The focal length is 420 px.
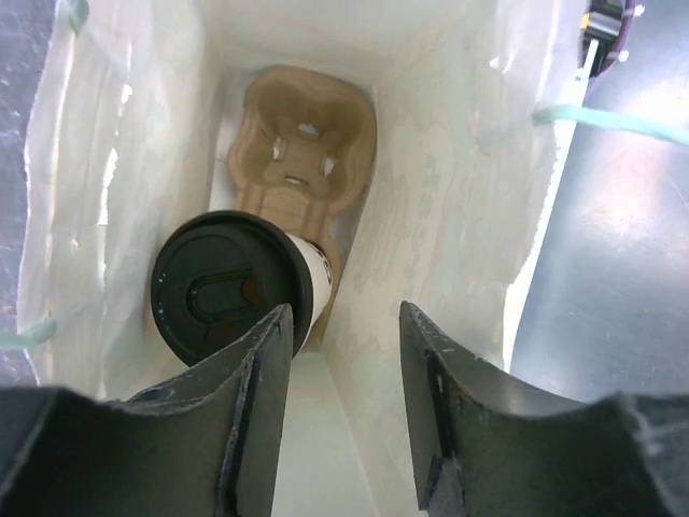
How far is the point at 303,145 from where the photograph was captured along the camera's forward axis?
35.3 cm

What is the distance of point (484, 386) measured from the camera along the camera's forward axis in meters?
0.079

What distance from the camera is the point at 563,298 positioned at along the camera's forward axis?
15.75 inches

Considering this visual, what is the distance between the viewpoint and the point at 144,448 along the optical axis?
0.048 m

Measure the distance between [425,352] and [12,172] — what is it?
390 millimetres

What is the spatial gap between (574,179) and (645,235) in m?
0.093

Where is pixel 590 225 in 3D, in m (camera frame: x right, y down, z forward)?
(0.227, -0.033, 0.396)

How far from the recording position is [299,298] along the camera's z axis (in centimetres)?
20.4

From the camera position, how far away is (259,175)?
343 millimetres

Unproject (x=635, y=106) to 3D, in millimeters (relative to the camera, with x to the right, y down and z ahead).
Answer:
(266, -144, 389)

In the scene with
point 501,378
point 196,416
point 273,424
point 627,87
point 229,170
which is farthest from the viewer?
point 627,87

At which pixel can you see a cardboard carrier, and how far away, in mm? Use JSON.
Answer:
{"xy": [309, 140], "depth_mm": 353}

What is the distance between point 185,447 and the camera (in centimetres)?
5.4

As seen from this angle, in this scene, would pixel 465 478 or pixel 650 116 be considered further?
pixel 650 116

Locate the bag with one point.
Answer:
[452, 215]

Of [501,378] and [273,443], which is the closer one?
[501,378]

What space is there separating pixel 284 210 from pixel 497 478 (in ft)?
0.969

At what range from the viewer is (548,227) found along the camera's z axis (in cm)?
39.1

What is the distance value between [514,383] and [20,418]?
0.075 metres
